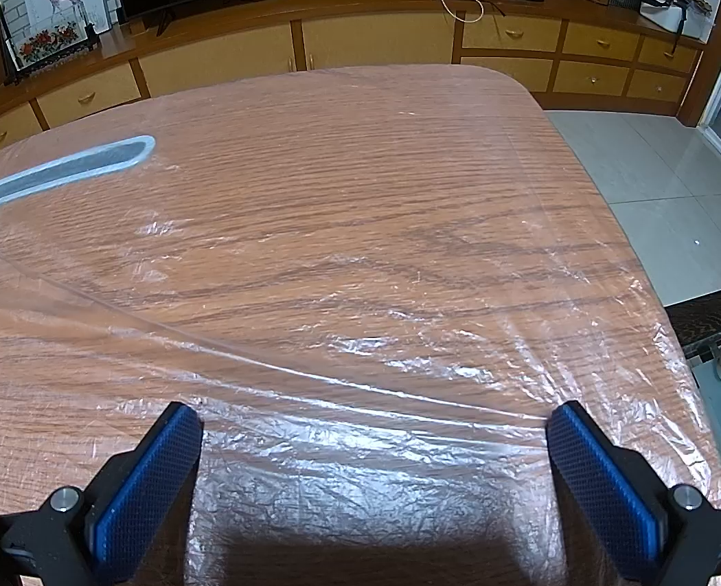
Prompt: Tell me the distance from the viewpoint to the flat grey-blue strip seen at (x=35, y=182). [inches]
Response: 7.3 inches

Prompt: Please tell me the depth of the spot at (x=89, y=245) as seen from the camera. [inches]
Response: 6.0 inches

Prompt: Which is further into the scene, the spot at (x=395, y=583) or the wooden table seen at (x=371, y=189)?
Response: the wooden table seen at (x=371, y=189)

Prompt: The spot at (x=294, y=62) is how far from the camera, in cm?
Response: 126.2 centimeters

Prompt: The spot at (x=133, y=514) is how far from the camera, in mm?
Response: 67 millimeters

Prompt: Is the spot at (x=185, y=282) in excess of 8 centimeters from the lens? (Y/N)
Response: Y

